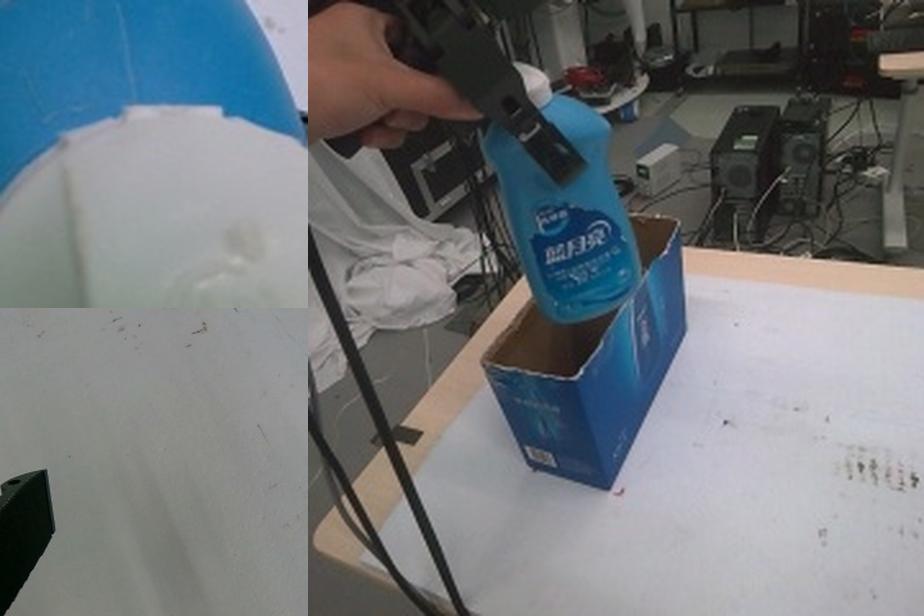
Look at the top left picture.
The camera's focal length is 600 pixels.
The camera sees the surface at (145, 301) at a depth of 5.7 cm.
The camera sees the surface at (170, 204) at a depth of 6.2 cm.
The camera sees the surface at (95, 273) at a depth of 5.7 cm.
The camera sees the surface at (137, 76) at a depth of 7.8 cm.
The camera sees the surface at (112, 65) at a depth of 7.8 cm.
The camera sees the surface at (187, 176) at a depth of 6.5 cm.
